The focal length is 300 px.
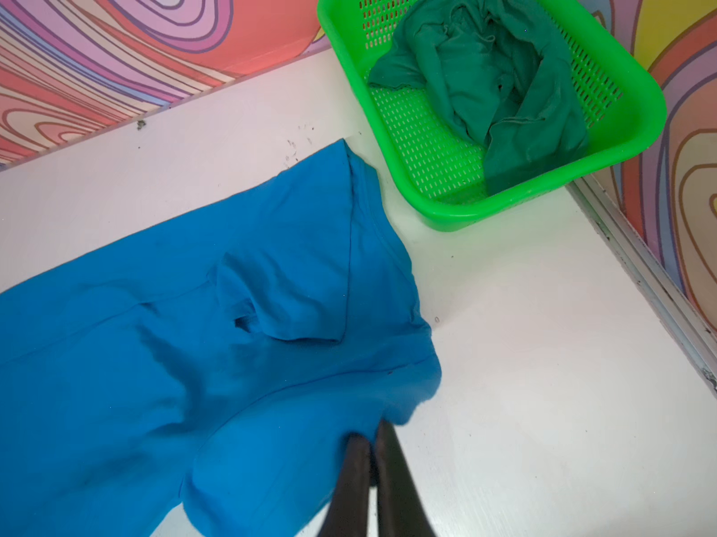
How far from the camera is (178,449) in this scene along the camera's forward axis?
313 mm

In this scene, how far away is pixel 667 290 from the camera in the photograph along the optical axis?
0.340 metres

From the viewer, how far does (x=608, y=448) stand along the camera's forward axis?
0.264m

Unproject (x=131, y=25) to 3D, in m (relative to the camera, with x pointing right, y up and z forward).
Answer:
(-0.318, 0.321, 0.434)

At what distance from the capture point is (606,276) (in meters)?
0.313

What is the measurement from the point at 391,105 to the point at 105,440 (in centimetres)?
50.8

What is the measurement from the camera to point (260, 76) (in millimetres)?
497

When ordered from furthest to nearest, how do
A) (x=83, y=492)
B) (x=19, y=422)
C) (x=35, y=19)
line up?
(x=35, y=19) → (x=19, y=422) → (x=83, y=492)

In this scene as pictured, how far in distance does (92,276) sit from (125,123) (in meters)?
0.281

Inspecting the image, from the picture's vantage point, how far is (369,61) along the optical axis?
456 mm

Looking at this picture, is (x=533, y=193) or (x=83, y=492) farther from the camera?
(x=83, y=492)

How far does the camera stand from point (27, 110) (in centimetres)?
47.7

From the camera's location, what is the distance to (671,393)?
27.1 centimetres

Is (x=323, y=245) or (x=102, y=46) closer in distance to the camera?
(x=323, y=245)

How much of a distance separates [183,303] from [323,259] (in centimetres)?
17.2

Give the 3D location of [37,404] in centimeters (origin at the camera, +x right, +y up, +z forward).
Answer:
(-36.0, -14.3, 35.0)

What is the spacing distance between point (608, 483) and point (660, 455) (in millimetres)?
53
